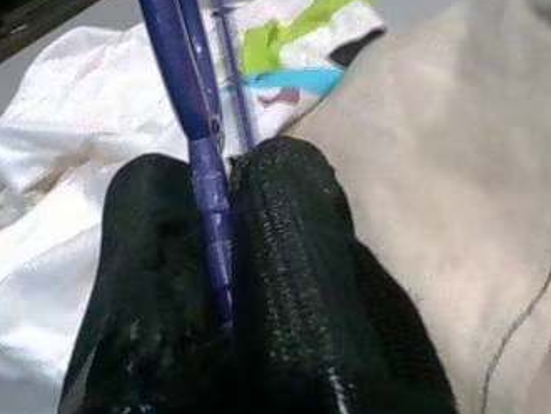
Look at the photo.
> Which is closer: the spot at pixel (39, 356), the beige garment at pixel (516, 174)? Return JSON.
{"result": "beige garment at pixel (516, 174)"}
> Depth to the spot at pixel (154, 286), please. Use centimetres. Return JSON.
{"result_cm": 6.7}
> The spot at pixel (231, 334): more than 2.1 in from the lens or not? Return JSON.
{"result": true}
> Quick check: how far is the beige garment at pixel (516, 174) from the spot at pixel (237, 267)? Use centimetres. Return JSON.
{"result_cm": 18.9}
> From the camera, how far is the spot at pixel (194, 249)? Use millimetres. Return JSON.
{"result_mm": 75}
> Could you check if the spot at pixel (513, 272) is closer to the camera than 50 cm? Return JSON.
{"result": true}
